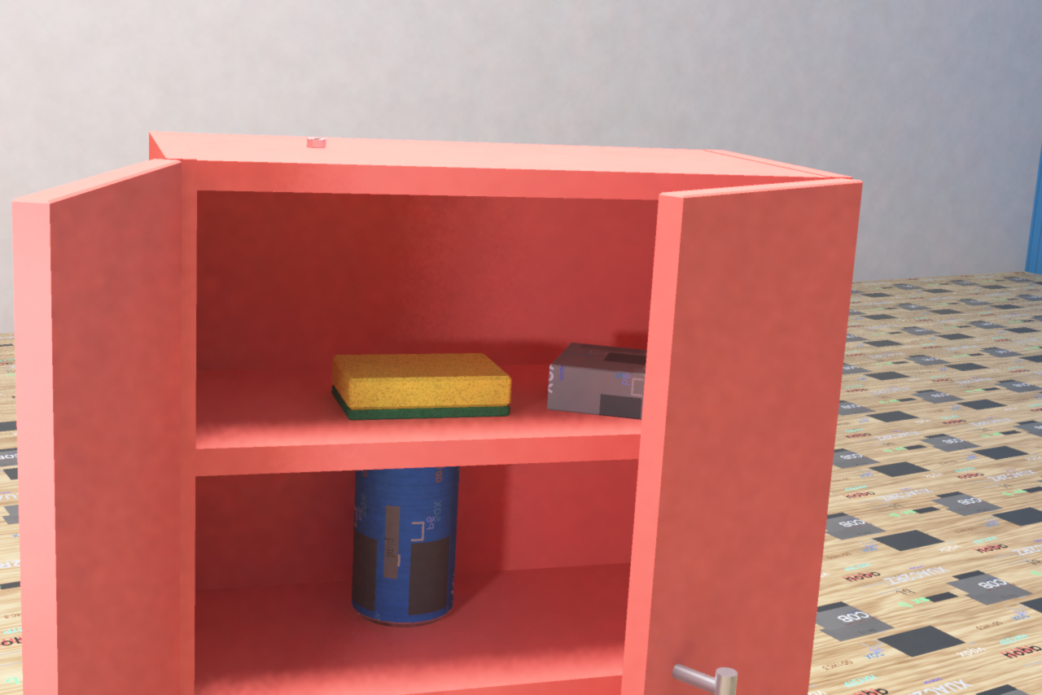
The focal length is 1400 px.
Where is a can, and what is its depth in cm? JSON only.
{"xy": [404, 544], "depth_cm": 86.9}
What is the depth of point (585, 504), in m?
0.998
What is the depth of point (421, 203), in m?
0.913
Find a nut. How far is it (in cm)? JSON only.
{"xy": [316, 142], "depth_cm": 80.5}
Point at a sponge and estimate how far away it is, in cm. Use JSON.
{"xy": [420, 386], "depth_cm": 80.4}
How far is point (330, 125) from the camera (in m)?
3.339
